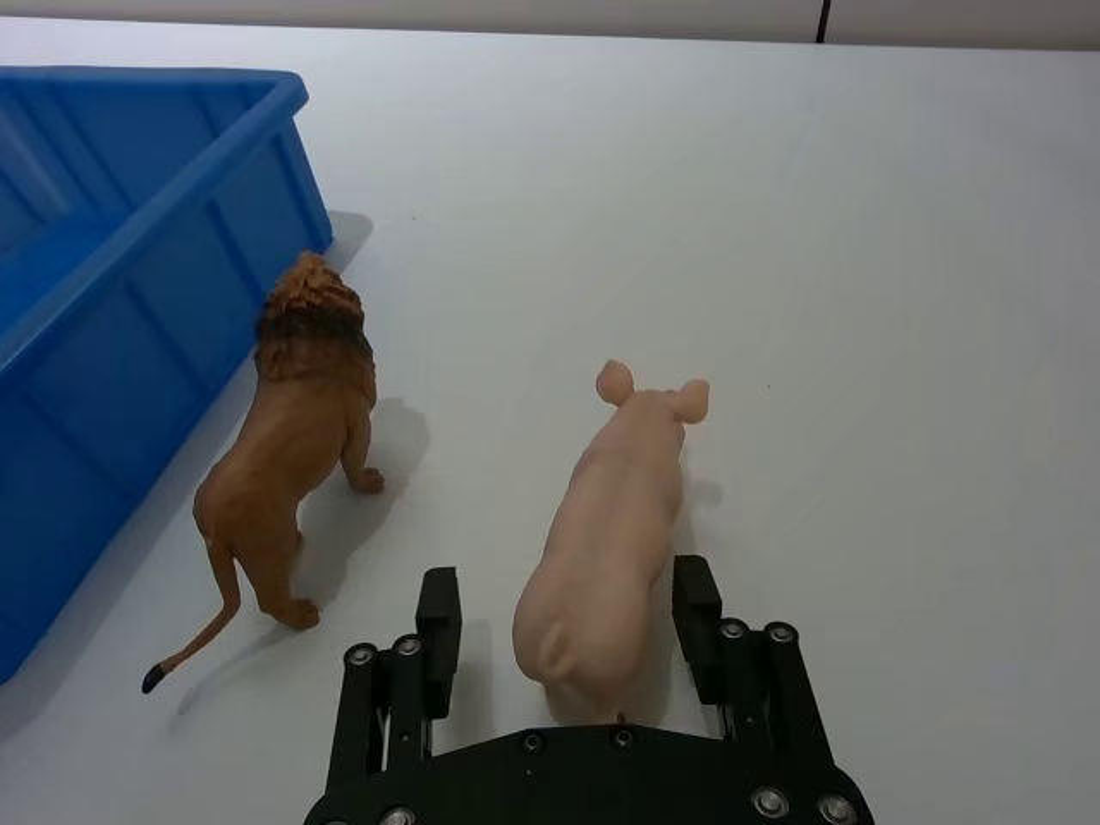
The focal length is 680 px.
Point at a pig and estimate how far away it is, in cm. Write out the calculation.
Position in the image: (619, 499)
Endpoints: (550, 527), (670, 558)
Size in the image = √((670 − 550)² + (558 − 527)²) = 124 px
Actual size ≈ 3.0 cm
Distance = focal length × actual size / size in the image = 680 × 3.0 / 124 = 16.5 cm
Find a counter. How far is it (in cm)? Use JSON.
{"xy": [894, 226], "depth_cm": 29.3}
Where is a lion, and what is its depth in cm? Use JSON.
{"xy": [301, 439], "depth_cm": 18.1}
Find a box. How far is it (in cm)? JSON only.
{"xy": [164, 258], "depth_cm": 21.8}
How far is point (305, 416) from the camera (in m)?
0.18
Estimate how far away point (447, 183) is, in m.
0.35
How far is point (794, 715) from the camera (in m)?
0.13
